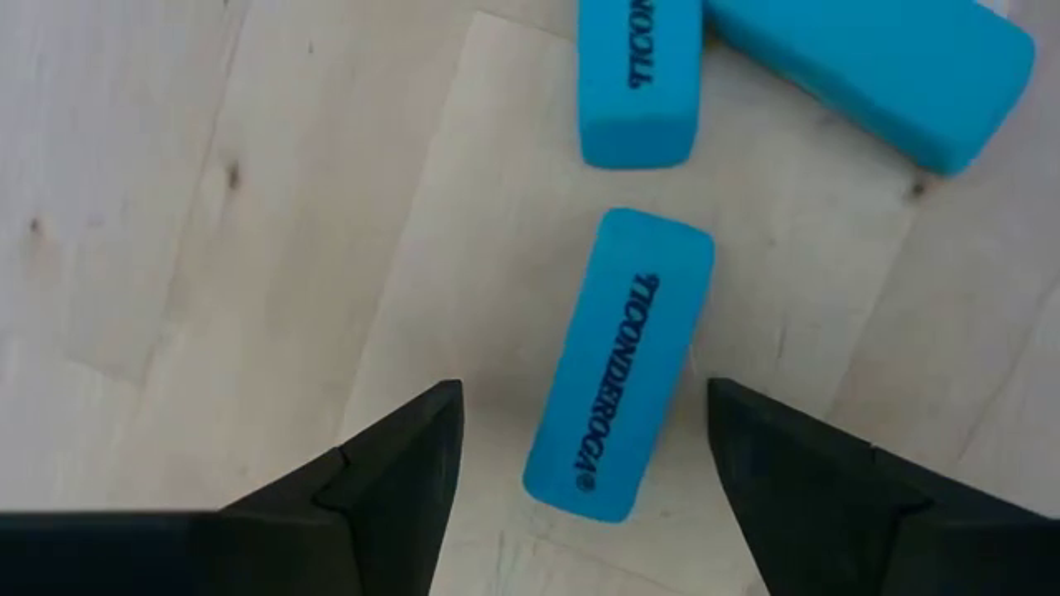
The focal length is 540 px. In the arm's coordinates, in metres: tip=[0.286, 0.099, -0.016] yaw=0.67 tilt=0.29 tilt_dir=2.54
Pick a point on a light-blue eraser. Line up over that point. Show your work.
Light-blue eraser: at (646, 283)
Where the gripper would land: (583, 396)
Gap right in the picture ≈ 0.010 m
Gap up in the picture ≈ 0.024 m
Picture right, in the arm's axes = (cos(yaw), sin(yaw)) = (cos(0.67), sin(0.67)) = (0.784, 0.621)
Picture up, in the arm's axes = (-sin(yaw), cos(yaw)) = (-0.621, 0.784)
Move = gap right * picture right + gap up * picture up = 0.010 * (0.784, 0.621) + 0.024 * (-0.621, 0.784) = (-0.007, 0.025) m
Target = tip + move = (0.286, 0.099) + (-0.007, 0.025) = (0.279, 0.124) m
Length of the move = sqrt((-0.007)^2 + 0.025^2) = 0.026 m
Already lined up (within 0.02 m)? 0.026 >= 0.02, so no
